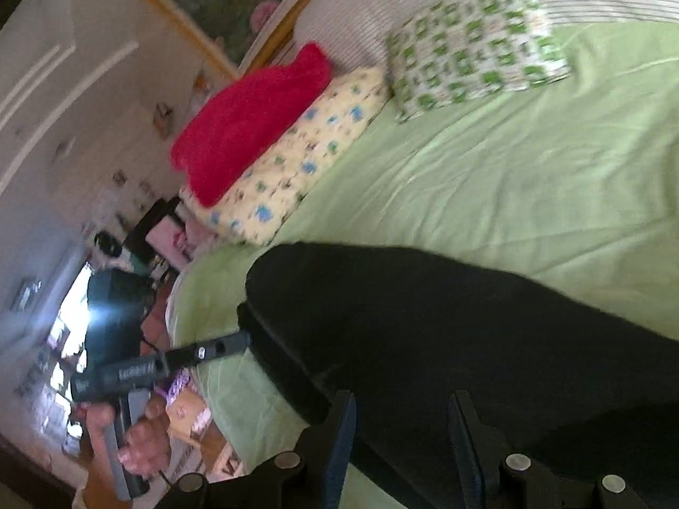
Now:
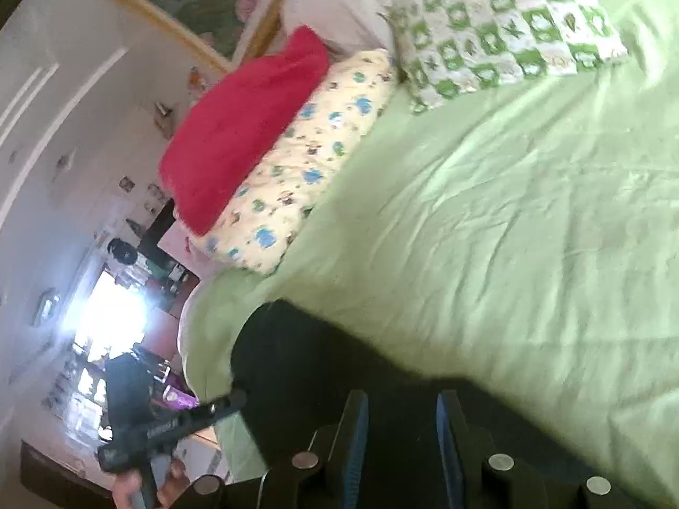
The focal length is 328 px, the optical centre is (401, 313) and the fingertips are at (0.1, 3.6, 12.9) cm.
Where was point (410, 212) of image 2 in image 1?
[387, 188]
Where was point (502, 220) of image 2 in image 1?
[455, 184]
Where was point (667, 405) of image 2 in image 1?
[566, 270]
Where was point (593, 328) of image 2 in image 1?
[512, 234]
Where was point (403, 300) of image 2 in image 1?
[378, 240]
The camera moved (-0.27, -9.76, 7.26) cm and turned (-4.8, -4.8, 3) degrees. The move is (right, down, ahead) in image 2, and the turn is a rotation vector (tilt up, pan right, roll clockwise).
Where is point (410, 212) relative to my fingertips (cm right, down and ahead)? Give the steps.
Match in image 1: (387, 188)
Lens distortion: too large to triangulate
Estimated depth ~ 33.3 cm
Right of the camera ~ 0.9 cm
Down from the camera ~ -10.6 cm
Offset = (right, down, depth) - fingertips = (0.9, -10.6, 33.3) - (0.1, 3.6, 12.9) = (0.8, -14.2, 20.4) cm
Is that point where the fingertips would close? no
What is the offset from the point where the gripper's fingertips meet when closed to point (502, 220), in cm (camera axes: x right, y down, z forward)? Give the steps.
Match in image 1: (455, 184)
Lens distortion: too large to triangulate
Estimated depth ~ 24.3 cm
Right of the camera ~ 8.0 cm
Down from the camera ~ -7.3 cm
Offset = (right, down, depth) - fingertips = (8.0, -7.3, 24.3) - (0.1, 3.6, 12.9) = (7.9, -10.9, 11.4) cm
Is that point where the fingertips would close? no
